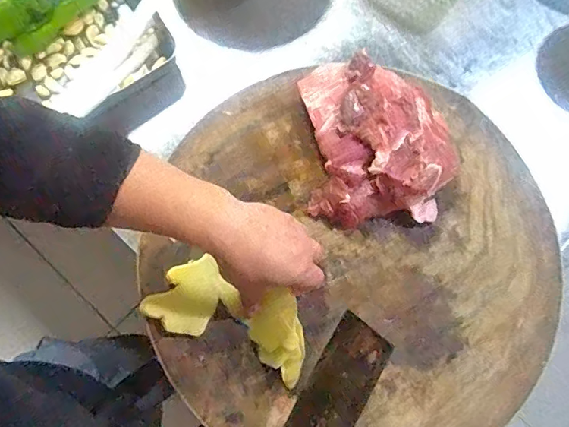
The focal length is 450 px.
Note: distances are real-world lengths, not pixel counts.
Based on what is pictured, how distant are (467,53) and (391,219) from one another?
30.2 cm

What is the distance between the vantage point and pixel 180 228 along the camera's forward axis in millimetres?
368

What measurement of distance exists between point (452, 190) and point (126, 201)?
35.8cm

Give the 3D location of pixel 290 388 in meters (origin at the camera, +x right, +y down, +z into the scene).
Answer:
(0.006, 0.178, 0.461)

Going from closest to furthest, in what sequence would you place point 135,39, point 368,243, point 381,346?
point 381,346 → point 368,243 → point 135,39

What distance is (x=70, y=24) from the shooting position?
63.3 centimetres

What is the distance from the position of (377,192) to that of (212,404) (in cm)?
28.1

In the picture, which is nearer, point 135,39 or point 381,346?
point 381,346

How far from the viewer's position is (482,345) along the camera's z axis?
0.483 meters

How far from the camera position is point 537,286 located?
19.60 inches

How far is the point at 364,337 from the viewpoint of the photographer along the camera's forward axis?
38.1 cm

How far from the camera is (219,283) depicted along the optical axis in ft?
1.608

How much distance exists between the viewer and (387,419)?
0.467m

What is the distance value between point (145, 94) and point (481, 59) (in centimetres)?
47.6

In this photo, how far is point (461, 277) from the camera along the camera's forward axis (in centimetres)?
50.2

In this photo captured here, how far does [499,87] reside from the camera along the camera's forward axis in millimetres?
637

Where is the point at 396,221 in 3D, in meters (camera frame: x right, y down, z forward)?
(0.128, 0.009, 0.517)

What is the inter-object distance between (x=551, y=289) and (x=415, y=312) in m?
0.152

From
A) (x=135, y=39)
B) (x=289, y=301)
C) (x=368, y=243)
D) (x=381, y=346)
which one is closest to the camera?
(x=381, y=346)

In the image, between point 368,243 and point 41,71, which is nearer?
point 368,243

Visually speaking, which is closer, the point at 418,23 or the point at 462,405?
the point at 462,405

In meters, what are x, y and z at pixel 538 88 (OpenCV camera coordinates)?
(0.357, -0.175, 0.637)

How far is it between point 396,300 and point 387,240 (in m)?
0.067
